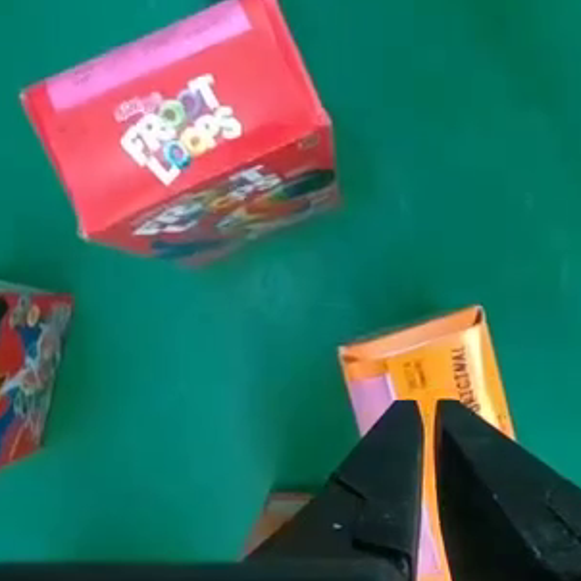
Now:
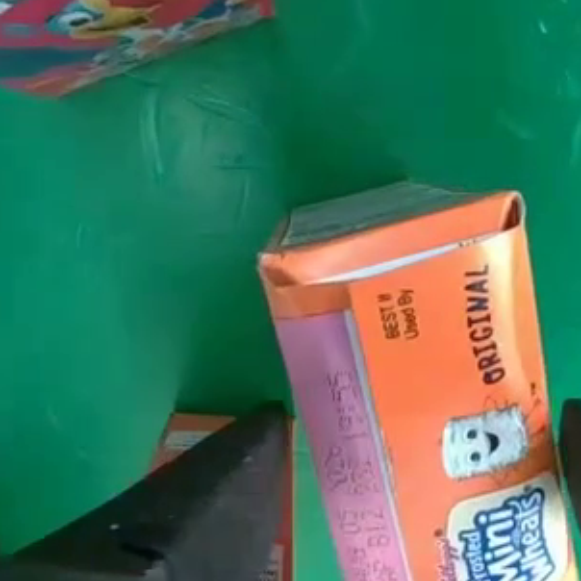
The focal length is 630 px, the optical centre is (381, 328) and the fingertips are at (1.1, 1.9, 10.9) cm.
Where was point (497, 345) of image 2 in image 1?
[473, 391]
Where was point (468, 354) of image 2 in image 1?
[457, 396]
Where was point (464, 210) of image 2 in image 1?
[450, 318]
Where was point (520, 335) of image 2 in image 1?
[488, 386]
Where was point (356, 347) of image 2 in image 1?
[393, 395]
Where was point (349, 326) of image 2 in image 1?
[389, 382]
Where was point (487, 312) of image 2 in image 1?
[466, 371]
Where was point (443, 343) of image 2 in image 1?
[441, 390]
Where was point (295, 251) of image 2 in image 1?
[358, 344]
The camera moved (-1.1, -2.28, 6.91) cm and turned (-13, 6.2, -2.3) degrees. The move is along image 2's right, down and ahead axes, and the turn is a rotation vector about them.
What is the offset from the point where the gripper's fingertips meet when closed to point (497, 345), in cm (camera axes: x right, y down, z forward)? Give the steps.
In image 1: (473, 391)
Lens distortion: small
Corrected for the turn = (473, 391) rotated by (13, -6.2, 2.3) degrees = (404, 250)
Disparity in y = 250 - 345 = -95 px
Pixels from centre = 250 - 328 = -78 px
Depth = (focal length · move down - pixels from centre · move ahead) / disparity = (630 · (-2.28) - (-78) · 6.91) / (-95) = (-1436.4 - (-538.98)) / (-95) = -897.42 / (-95) = 9.4 cm
Right of the camera = (x - centre x) · depth / focal length = (497 - 381) · 9.4 / 630 = 1.7 cm
Down from the camera = (y - centre y) · depth / focal length = (345 - 328) · 9.4 / 630 = 0.3 cm
From the fingertips = (right, down, depth) - fingertips = (1.7, 0.3, 9.4) - (1.1, 1.9, 10.9) = (0.6, -1.6, -1.5) cm
Between the fingers? no
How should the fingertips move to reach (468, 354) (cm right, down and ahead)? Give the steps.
In image 1: (457, 396)
Lens distortion: small
Corrected for the turn = (457, 396) rotated by (13, -6.2, 2.3) degrees = (388, 254)
Disparity in y = 254 - 354 = -100 px
Pixels from centre = 254 - 328 = -74 px
Depth = (focal length · move down - pixels from centre · move ahead) / disparity = (630 · (-2.28) - (-74) · 6.91) / (-100) = (-1436.4 - (-511.34)) / (-100) = -925.06 / (-100) = 9.3 cm
Right of the camera = (x - centre x) · depth / focal length = (468 - 381) · 9.3 / 630 = 1.3 cm
Down from the camera = (y - centre y) · depth / focal length = (354 - 328) · 9.3 / 630 = 0.4 cm
From the fingertips = (right, down, depth) - fingertips = (1.3, 0.4, 9.3) - (1.1, 1.9, 10.9) = (0.2, -1.5, -1.6) cm
Between the fingers? no
